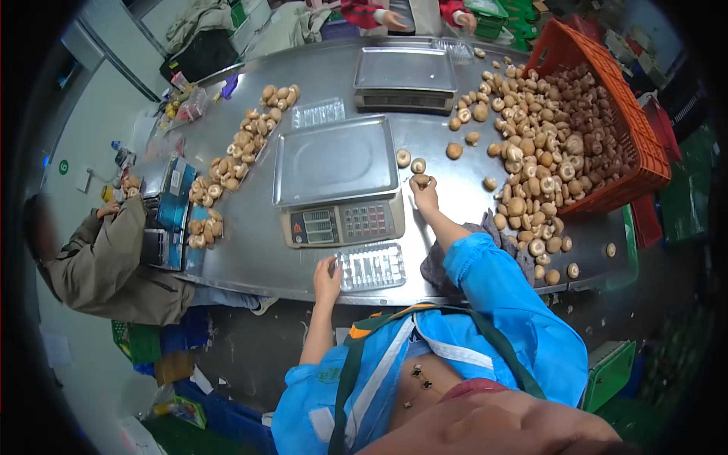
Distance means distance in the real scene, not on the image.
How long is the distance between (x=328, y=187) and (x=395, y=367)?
1.524 feet

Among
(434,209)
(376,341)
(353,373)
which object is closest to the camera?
(353,373)

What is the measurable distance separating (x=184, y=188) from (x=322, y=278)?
0.740 metres

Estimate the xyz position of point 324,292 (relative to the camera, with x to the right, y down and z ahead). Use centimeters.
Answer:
(-10.9, 16.4, 50.6)

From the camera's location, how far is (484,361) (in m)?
0.183

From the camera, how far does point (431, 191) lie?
59.0cm

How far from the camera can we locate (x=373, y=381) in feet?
0.646

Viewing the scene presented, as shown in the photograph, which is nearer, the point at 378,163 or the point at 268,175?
the point at 378,163

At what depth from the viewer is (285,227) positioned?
634mm

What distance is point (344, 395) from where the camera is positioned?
0.656 feet

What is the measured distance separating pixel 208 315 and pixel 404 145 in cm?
196.0

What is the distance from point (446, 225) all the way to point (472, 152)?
0.354 metres

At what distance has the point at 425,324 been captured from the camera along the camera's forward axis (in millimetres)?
291

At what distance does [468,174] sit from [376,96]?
39.5 cm

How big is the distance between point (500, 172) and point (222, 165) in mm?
964

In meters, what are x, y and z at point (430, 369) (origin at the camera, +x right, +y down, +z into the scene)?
(0.069, 0.176, 0.228)

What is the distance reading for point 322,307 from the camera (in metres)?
0.492

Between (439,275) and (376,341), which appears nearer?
(376,341)

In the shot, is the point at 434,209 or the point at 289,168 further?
the point at 289,168

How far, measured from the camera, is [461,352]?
0.200m

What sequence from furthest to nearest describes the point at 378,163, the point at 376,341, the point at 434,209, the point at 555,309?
the point at 555,309, the point at 378,163, the point at 434,209, the point at 376,341

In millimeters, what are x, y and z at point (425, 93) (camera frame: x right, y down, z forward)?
(174, -416, 672)

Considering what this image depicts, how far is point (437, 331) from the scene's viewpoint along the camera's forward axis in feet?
0.869
